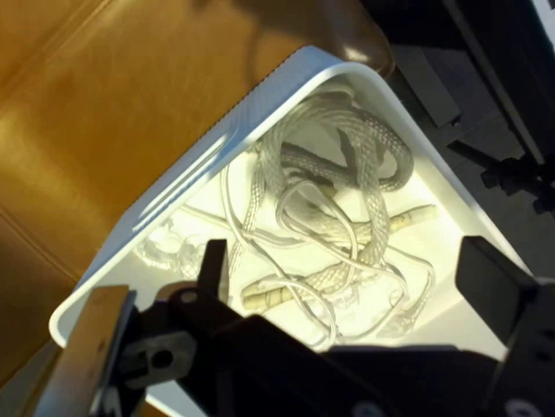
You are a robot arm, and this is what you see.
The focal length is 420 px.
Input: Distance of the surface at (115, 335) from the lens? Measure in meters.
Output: 0.097 m
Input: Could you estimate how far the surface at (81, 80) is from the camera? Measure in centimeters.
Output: 41.0 cm
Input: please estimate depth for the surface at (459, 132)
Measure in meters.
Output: 1.190 m
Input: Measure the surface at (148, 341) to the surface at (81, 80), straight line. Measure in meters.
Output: 0.376 m
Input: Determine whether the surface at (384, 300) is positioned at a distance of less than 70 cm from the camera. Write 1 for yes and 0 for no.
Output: 1
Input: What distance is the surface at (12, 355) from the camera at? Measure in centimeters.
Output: 37.2 cm
